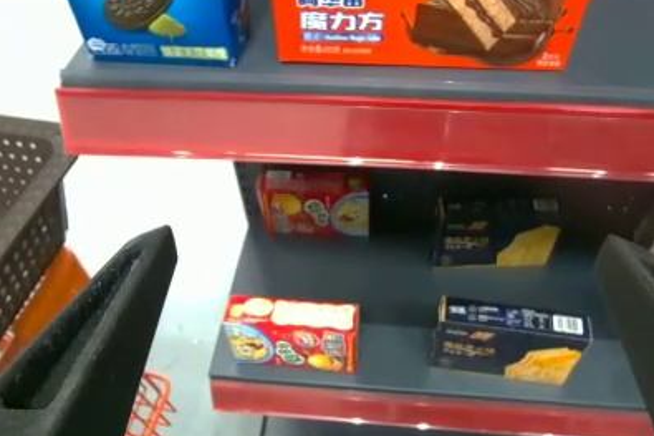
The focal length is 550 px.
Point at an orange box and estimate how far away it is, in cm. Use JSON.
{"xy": [411, 20], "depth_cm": 30.7}
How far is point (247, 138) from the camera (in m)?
0.334
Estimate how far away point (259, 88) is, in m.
0.328
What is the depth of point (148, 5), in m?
0.307
